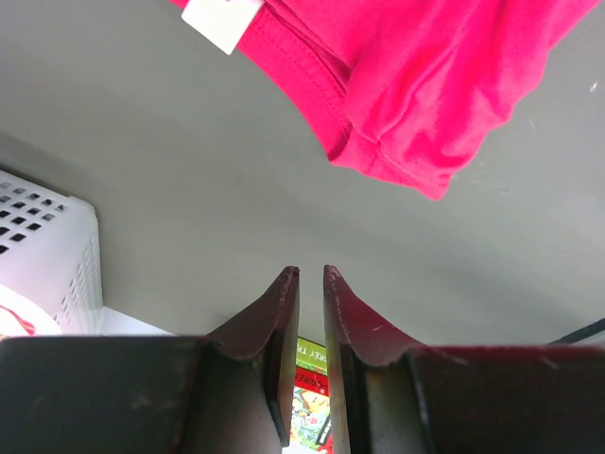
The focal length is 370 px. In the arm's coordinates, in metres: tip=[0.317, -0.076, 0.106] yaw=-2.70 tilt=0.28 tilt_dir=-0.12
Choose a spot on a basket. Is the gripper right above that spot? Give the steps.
Basket: pixel (49, 229)
Going straight down, the gripper lands at: (345, 167)
Error right in the image ≈ -0.192 m
Error up in the image ≈ -0.049 m
Image right, in the arm's axes = (cos(yaw), sin(yaw)) = (cos(-2.70), sin(-2.70)) = (-0.904, -0.427)
Image up, in the arm's axes = (-sin(yaw), cos(yaw)) = (0.427, -0.904)
Move = error right × image right + error up × image up = -0.192 × (-0.904, -0.427) + (-0.049) × (0.427, -0.904) = (0.153, 0.126) m
Goal = tip + move = (0.317, -0.076) + (0.153, 0.126) = (0.470, 0.050) m
Length of the move = √(0.153² + 0.126²) = 0.198 m
Lined up (within 0.02 m)? 0.198 ≥ 0.02, so no
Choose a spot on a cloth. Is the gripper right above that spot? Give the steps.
Cloth: pixel (402, 84)
Going straight down, the gripper lands at: (345, 167)
Error right in the image ≈ 0.025 m
Error up in the image ≈ 0.052 m
Image right, in the arm's axes = (cos(yaw), sin(yaw)) = (cos(-2.70), sin(-2.70)) = (-0.904, -0.427)
Image up, in the arm's axes = (-sin(yaw), cos(yaw)) = (0.427, -0.904)
Move = error right × image right + error up × image up = 0.025 × (-0.904, -0.427) + 0.052 × (0.427, -0.904) = (0.000, -0.058) m
Goal = tip + move = (0.317, -0.076) + (0.000, -0.058) = (0.317, -0.134) m
Length of the move = √(0.000² + (-0.058)²) = 0.058 m
Lined up (within 0.02 m)? 0.058 ≥ 0.02, so no
